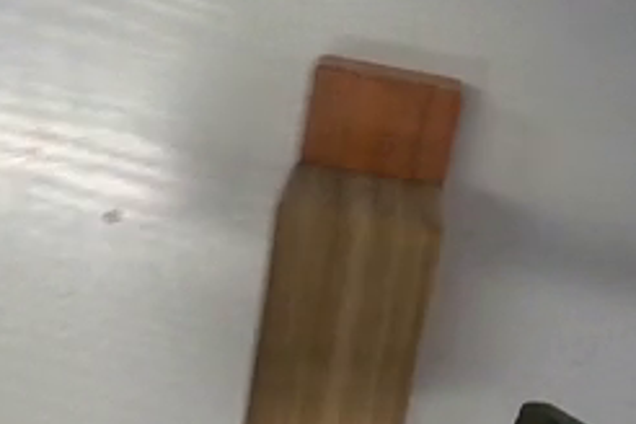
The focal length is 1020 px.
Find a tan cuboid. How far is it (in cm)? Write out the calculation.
Pixel: (342, 334)
Edge pixels: (267, 267), (429, 300)
Span in the image = √((429 − 267)² + (300 − 267)²) = 165 px
Actual span ≈ 2.9 cm
Depth = focal length × actual span ÷ span in the image = 1020 × 2.9 ÷ 165 = 17.9 cm
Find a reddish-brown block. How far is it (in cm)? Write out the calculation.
Pixel: (386, 117)
Edge pixels: (306, 107), (456, 134)
Span in the image = √((456 − 306)² + (134 − 107)²) = 152 px
Actual span ≈ 3.0 cm
Depth = focal length × actual span ÷ span in the image = 1020 × 3.0 ÷ 152 = 20.1 cm
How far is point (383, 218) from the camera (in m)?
0.17
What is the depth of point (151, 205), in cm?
22.6
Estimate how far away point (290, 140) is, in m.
0.22
